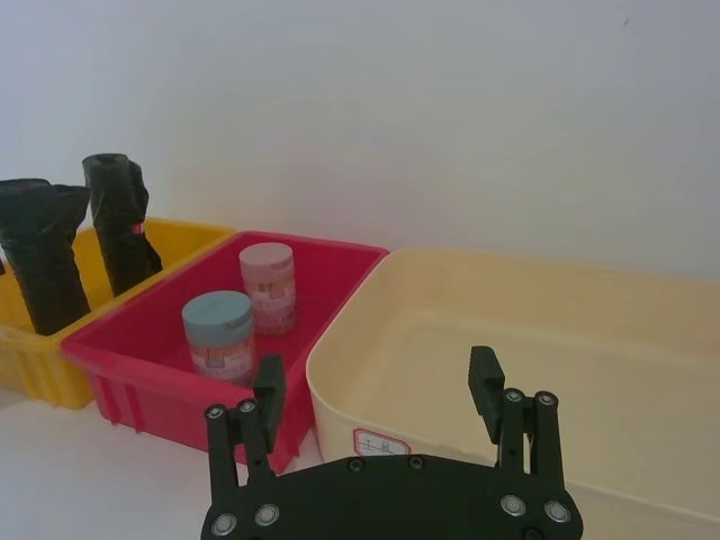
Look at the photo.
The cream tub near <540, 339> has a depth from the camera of 41.9 centimeters.
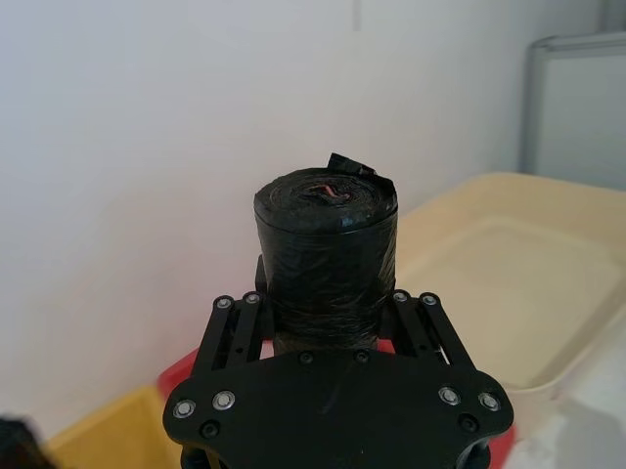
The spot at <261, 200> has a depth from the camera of 14.6 centimeters.
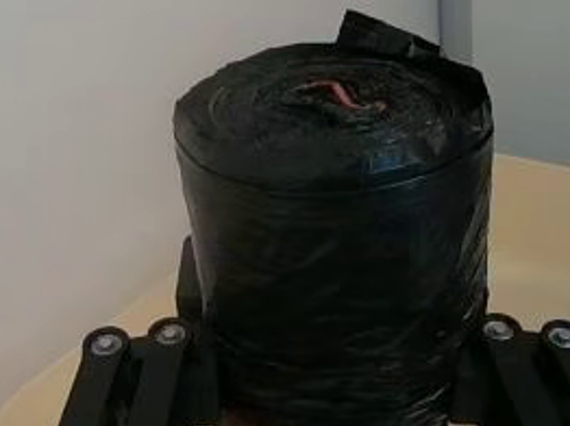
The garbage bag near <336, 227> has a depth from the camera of 13.7 centimeters.
